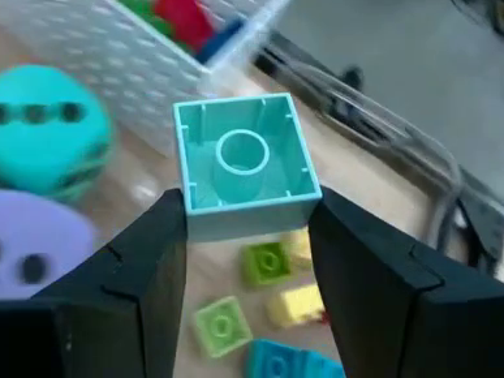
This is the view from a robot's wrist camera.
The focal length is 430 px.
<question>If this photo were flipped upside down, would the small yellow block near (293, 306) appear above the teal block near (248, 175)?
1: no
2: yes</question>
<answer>2</answer>
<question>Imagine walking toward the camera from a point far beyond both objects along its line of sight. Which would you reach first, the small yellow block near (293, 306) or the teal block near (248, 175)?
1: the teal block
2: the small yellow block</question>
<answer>2</answer>
